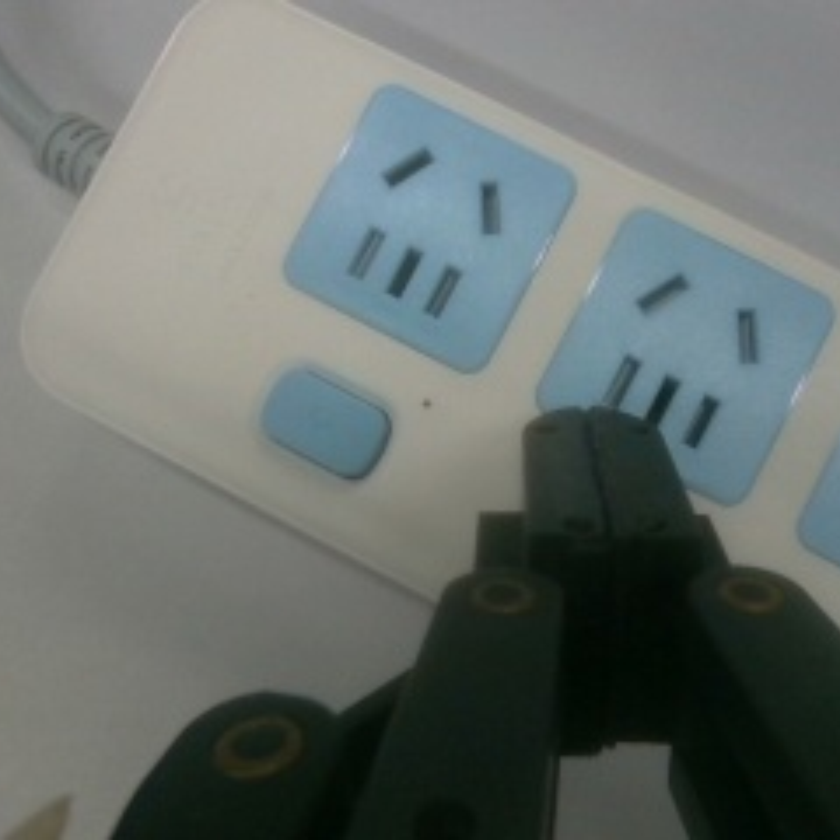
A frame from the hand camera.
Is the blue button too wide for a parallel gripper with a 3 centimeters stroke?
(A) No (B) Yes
A
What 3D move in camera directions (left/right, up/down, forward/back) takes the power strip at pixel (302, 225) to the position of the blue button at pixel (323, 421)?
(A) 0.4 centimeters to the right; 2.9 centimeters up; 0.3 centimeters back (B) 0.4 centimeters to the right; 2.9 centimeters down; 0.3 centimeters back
B
